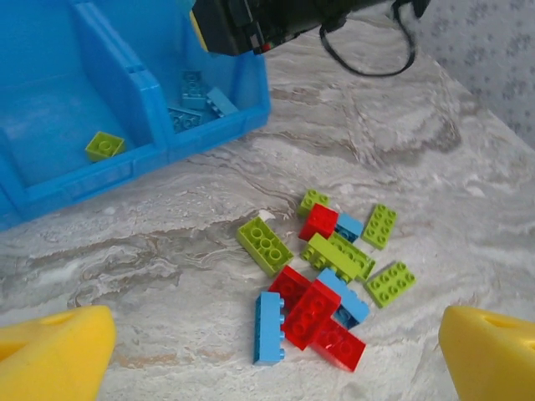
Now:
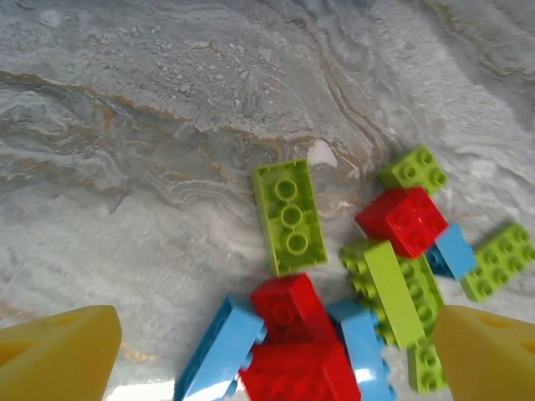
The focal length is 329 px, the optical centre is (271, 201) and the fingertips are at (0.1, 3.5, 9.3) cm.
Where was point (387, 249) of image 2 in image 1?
[318, 236]
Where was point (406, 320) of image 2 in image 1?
[349, 266]
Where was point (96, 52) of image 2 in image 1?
[137, 216]
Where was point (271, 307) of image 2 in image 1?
[279, 289]
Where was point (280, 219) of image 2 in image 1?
[262, 247]
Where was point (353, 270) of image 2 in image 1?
[310, 258]
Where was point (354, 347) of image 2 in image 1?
[330, 287]
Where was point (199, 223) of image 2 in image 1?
[222, 272]
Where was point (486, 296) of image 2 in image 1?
[384, 242]
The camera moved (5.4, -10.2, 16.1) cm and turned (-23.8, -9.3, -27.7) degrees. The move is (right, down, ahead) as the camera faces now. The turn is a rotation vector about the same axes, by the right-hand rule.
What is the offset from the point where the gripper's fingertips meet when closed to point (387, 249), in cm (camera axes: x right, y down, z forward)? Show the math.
In image 1: (318, 236)
Lens distortion: small
Corrected for the turn = (318, 236) rotated by (23.8, 9.3, 27.7) degrees = (386, 133)
Disparity in y = 133 − 249 = -116 px
Pixels from centre = 133 − 201 = -68 px
Depth = (focal length × move down − pixels from centre × move ahead) ÷ disparity = (329 × (-10.2) − (-68) × 16.1) ÷ (-116) = (-3355.8 − (-1094.8)) ÷ (-116) = -2261 ÷ (-116) = 19.5 cm
Right of the camera = (x − centre x) × depth ÷ focal length = (387 − 271) × 19.5 ÷ 329 = 6.9 cm
Down from the camera = (y − centre y) × depth ÷ focal length = (249 − 201) × 19.5 ÷ 329 = 2.8 cm
From the fingertips = (right, down, depth) − fingertips = (6.9, 2.8, 19.5) − (0.1, 3.5, 9.3) = (6.8, -0.7, 10.2) cm
Between the fingers? no
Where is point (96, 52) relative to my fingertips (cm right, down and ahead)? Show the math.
In image 1: (137, 216)
Lens distortion: small
Corrected for the turn = (137, 216) rotated by (23.8, 9.3, 27.7) degrees = (227, 24)
Disparity in x = 227 − 96 = 131 px
Pixels from centre = 227 − 271 = -44 px
Depth = (focal length × move right − pixels from centre × move ahead) ÷ disparity = (329 × 5.4 − (-44) × 16.1) ÷ 131 = (1776.6 − (-708.4)) ÷ 131 = 2485 ÷ 131 = 19.0 cm
Right of the camera ≈ -10.3 cm
Down from the camera ≈ -8.7 cm
From the fingertips = (right, down, depth) − fingertips = (-10.3, -8.7, 19.0) − (0.1, 3.5, 9.3) = (-10.4, -12.2, 9.7) cm
Between the fingers? no
